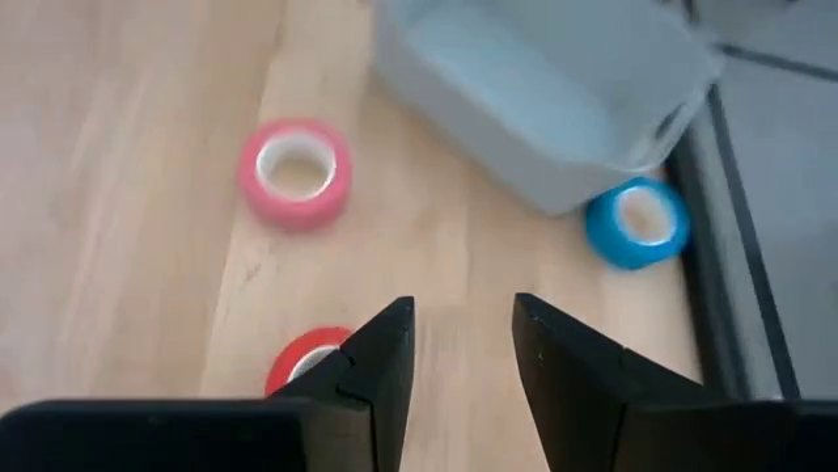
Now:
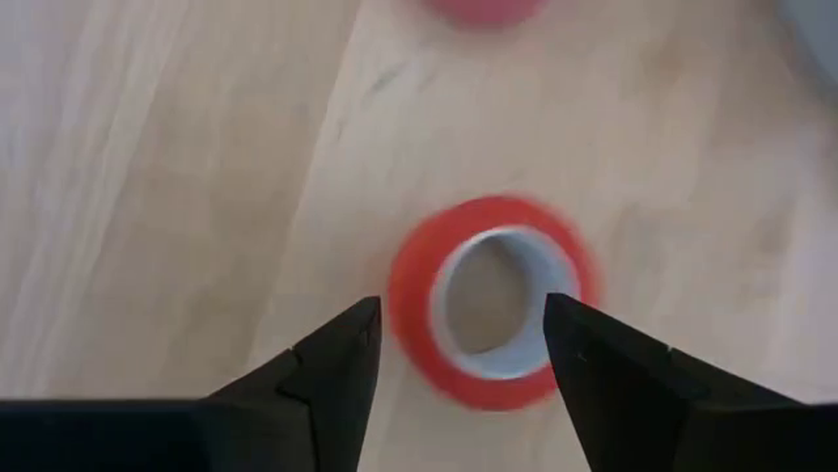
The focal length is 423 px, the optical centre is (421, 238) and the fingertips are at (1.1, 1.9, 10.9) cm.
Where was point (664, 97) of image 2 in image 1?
[432, 240]
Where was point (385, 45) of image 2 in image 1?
[249, 252]
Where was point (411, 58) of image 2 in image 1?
[265, 259]
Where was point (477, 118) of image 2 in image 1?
[313, 284]
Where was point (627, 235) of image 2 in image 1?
[426, 327]
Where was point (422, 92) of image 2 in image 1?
[276, 277]
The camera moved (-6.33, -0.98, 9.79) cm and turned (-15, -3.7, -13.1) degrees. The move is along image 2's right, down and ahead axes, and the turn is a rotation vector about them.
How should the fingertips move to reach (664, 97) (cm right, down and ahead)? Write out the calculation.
Match in image 1: (432, 240)
Lens distortion: small
With the camera's turn undone = (432, 240) rotated by (15, 3.7, 13.1) degrees = (472, 133)
Parallax in x = 472 - 664 = -192 px
Pixels from centre = 472 - 421 = 51 px
Depth = (focal length · move right - pixels from centre · move ahead) / parallax = (423 · (-6.33) - 51 · 9.79) / (-192) = (-2677.59 - 499.29) / (-192) = -3176.88 / (-192) = 16.5 cm
Right of the camera = (x - centre x) · depth / focal length = (664 - 421) · 16.5 / 423 = 9.5 cm
Down from the camera = (y - centre y) · depth / focal length = (97 - 238) · 16.5 / 423 = -5.5 cm
From the fingertips = (right, down, depth) - fingertips = (9.5, -5.5, 16.5) - (1.1, 1.9, 10.9) = (8.4, -7.4, 5.6) cm
Would closing now pinch that exact spot? no
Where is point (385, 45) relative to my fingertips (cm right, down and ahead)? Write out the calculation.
Match in image 1: (249, 252)
Lens distortion: small
With the camera's turn undone = (249, 252) rotated by (15, 3.7, 13.1) degrees = (288, 104)
Parallax in x = 288 - 385 = -97 px
Pixels from centre = 288 - 421 = -133 px
Depth = (focal length · move right - pixels from centre · move ahead) / parallax = (423 · (-6.33) - (-133) · 9.79) / (-97) = (-2677.59 - (-1302.07)) / (-97) = -1375.52 / (-97) = 14.2 cm
Right of the camera = (x - centre x) · depth / focal length = (385 - 421) · 14.2 / 423 = -1.2 cm
Down from the camera = (y - centre y) · depth / focal length = (45 - 238) · 14.2 / 423 = -6.5 cm
From the fingertips = (right, down, depth) - fingertips = (-1.2, -6.5, 14.2) - (1.1, 1.9, 10.9) = (-2.3, -8.4, 3.3) cm
Would closing now pinch that exact spot? no
